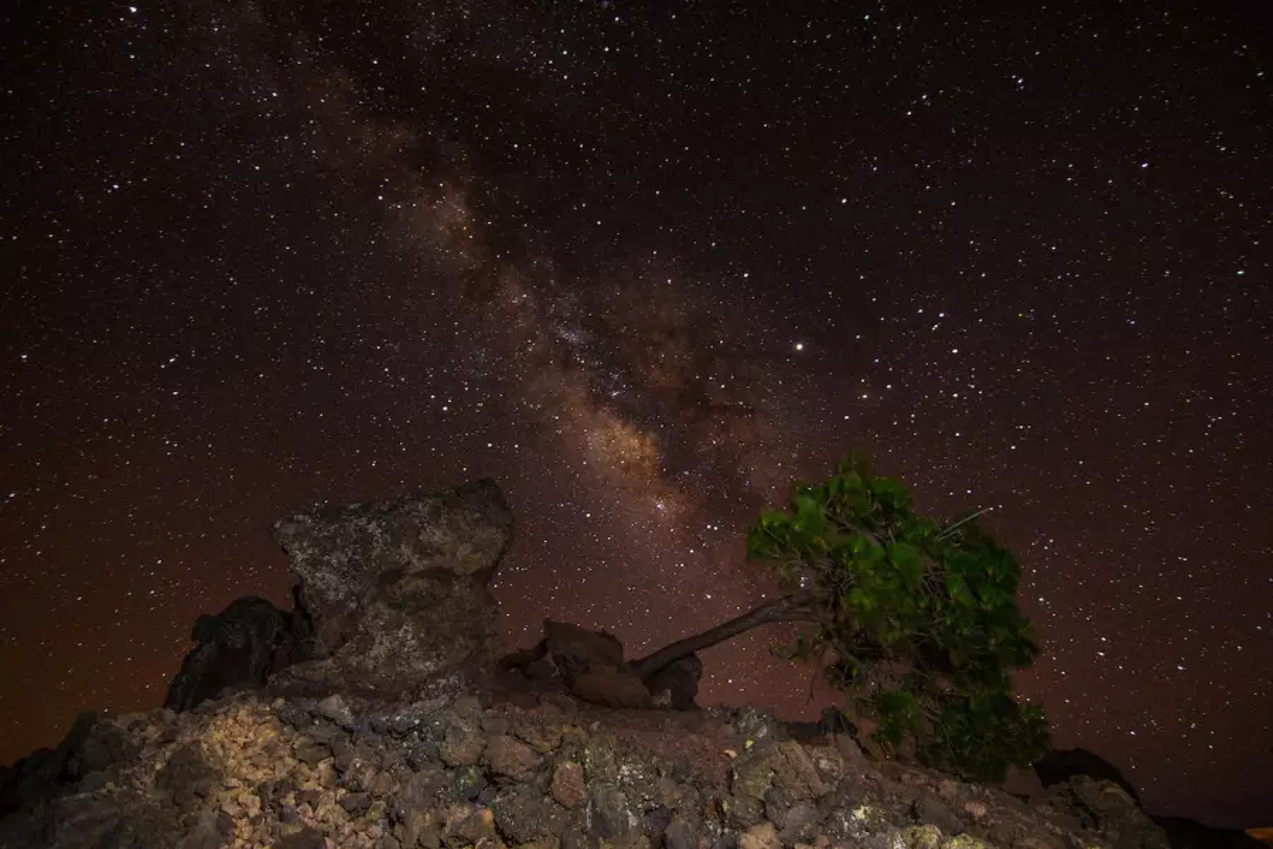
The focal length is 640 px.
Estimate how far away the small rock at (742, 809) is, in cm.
527.7
